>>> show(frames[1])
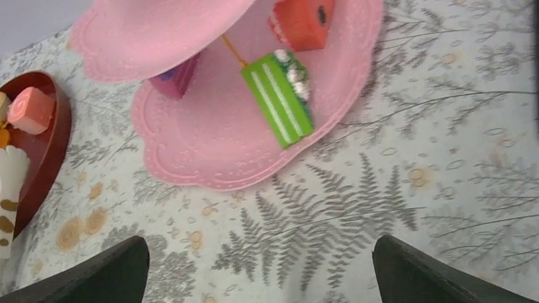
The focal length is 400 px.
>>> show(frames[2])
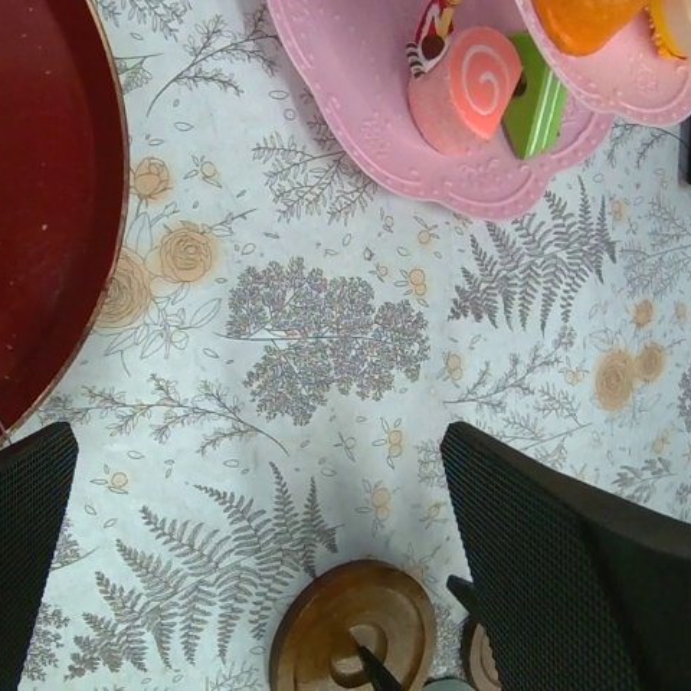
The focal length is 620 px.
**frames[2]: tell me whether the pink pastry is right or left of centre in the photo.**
right

